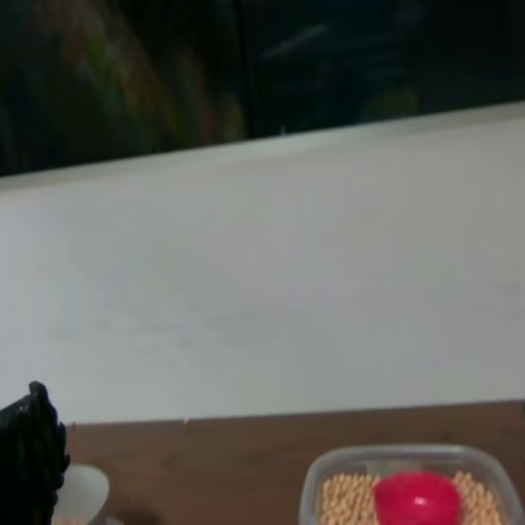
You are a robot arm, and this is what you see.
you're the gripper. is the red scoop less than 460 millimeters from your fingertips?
yes
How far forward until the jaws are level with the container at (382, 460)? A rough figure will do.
The axial distance from the jaws to the container at (382, 460) is 236 millimeters.
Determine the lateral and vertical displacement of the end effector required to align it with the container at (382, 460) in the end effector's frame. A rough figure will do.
To center the container at (382, 460) on the tool axis, the gripper moves 87 millimeters right and 265 millimeters down.
